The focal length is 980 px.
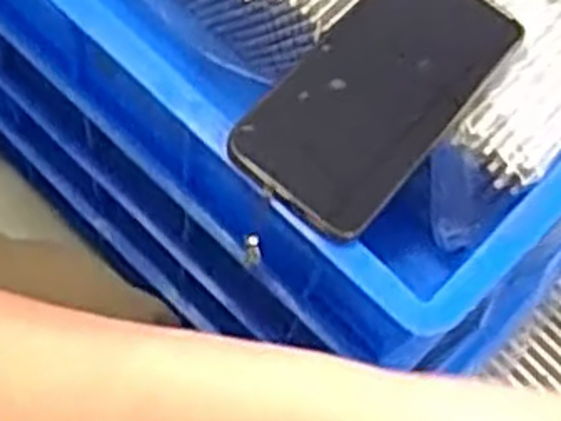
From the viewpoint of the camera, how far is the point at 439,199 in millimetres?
505

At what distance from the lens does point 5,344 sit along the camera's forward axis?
0.975 feet

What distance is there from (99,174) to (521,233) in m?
0.330

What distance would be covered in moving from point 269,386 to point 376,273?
0.166 m

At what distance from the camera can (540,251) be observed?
26.08 inches

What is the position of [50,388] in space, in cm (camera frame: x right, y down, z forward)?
(-6.8, 5.2, 29.4)

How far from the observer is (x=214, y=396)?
295 mm

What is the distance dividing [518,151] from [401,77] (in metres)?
0.067

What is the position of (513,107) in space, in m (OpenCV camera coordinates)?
(0.116, -0.052, 0.496)

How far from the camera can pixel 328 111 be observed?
48.0 centimetres

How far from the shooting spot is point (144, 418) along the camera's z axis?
0.968ft

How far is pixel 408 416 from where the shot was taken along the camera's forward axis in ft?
0.929

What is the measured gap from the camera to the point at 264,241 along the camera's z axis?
21.14 inches

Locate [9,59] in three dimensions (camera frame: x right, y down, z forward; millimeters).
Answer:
(-183, -101, 648)

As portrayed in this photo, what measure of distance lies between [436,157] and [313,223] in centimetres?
8.1

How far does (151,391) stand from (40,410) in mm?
33

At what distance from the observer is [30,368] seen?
0.295 m

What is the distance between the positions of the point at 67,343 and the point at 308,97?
211mm
